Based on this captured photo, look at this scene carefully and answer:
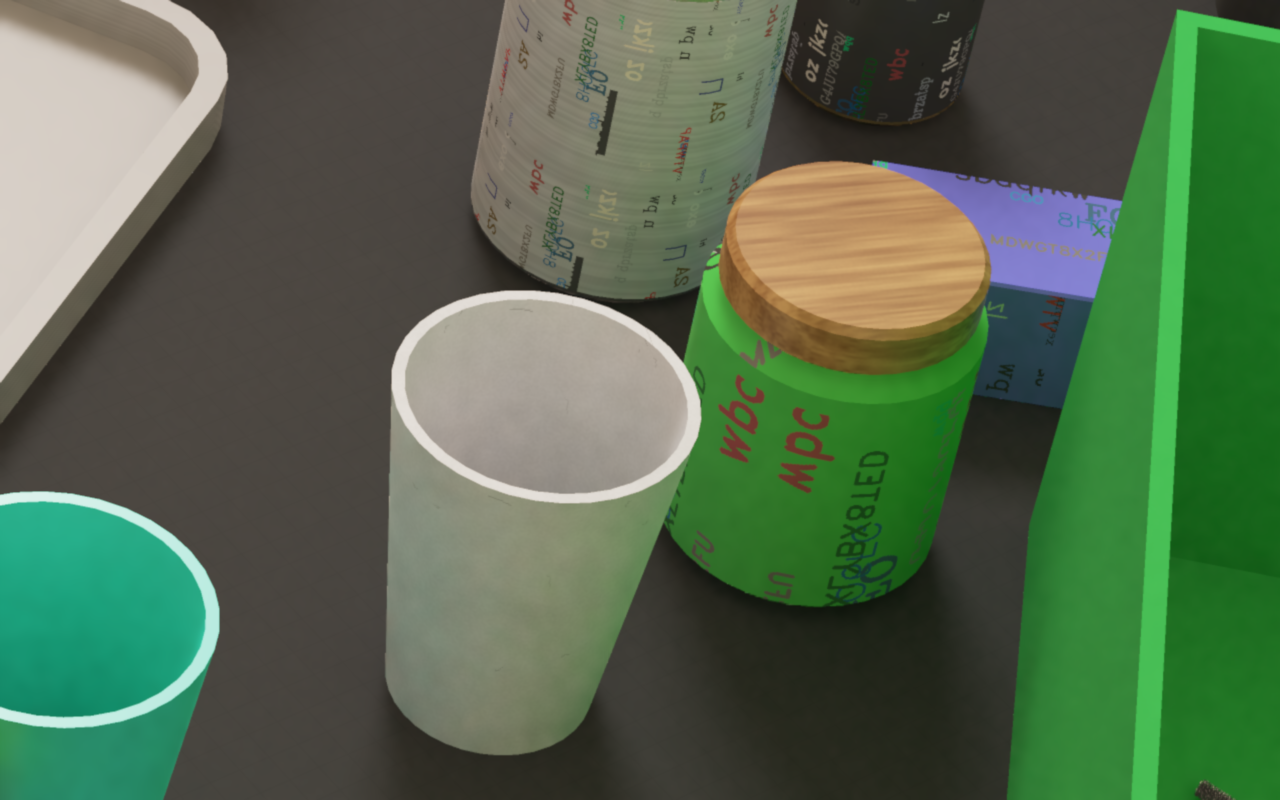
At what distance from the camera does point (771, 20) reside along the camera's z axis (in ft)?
4.667

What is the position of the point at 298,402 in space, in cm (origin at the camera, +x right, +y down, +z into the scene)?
(-8.7, 0.1, 142.5)

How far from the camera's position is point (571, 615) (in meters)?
1.308

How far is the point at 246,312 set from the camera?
1.448m

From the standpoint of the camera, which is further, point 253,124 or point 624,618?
point 253,124

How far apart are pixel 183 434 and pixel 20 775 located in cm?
20.7

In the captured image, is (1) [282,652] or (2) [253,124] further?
(2) [253,124]

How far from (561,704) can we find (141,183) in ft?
0.677

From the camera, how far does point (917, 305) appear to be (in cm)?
134.5

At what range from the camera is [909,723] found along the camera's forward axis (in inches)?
54.13

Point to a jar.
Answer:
(830, 383)

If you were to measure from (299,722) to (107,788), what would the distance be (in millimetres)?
121

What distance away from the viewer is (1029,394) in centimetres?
146.8

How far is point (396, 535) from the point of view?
1.314 meters

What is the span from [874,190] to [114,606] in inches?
9.03

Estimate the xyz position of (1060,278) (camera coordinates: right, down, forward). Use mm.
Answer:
(109, -32, 1449)

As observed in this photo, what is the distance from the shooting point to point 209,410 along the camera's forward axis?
1418 millimetres

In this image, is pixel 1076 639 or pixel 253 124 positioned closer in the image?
pixel 1076 639
